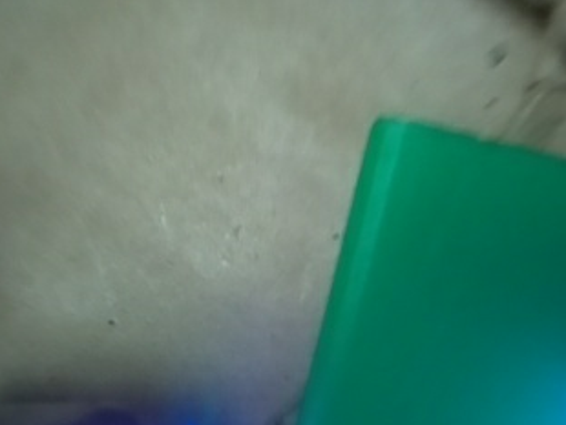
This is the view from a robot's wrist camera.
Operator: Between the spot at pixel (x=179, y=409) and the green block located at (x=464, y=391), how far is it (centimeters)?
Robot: 3.5 centimeters
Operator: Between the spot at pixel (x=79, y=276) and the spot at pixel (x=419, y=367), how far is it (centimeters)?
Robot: 4.3 centimeters
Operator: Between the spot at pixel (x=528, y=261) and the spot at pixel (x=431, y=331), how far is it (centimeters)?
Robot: 1.2 centimeters
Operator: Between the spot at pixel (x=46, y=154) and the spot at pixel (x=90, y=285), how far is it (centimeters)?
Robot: 1.7 centimeters
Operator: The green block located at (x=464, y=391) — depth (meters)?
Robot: 0.059 meters
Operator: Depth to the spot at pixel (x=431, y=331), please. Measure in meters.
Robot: 0.060 meters
